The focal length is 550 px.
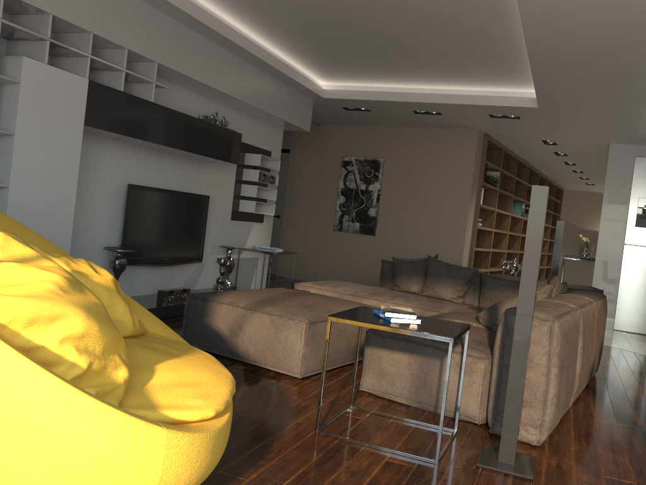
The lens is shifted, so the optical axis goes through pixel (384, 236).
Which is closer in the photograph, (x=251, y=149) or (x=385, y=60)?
(x=385, y=60)

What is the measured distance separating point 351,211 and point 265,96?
2.85 metres

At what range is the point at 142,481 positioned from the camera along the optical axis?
1.40 meters

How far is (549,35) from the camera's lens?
13.0 ft

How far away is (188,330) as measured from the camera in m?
3.81

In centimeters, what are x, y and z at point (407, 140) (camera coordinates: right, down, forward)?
(35, -141, 814)

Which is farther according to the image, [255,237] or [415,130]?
[415,130]

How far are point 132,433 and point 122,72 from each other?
3543 millimetres

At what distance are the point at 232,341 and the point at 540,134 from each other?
17.6 ft

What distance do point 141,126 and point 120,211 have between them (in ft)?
2.77

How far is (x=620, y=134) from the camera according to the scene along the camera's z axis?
693cm

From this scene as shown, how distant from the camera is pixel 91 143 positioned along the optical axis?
4.40 meters

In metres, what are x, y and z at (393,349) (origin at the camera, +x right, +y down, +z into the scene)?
(0.06, 0.65, 3.19)

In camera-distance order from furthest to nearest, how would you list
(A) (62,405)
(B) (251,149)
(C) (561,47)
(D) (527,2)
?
(B) (251,149) > (C) (561,47) > (D) (527,2) > (A) (62,405)

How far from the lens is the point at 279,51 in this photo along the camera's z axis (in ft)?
19.0

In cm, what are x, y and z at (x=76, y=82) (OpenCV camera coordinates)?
(-209, -105, 377)

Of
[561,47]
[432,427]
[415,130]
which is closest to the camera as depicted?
[432,427]

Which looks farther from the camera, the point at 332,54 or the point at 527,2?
the point at 332,54

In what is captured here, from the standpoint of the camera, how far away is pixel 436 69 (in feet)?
18.8

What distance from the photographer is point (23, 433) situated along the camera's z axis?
125 centimetres

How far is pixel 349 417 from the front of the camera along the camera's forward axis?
2.89 metres

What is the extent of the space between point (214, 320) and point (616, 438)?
256 centimetres

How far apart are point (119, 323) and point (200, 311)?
163cm
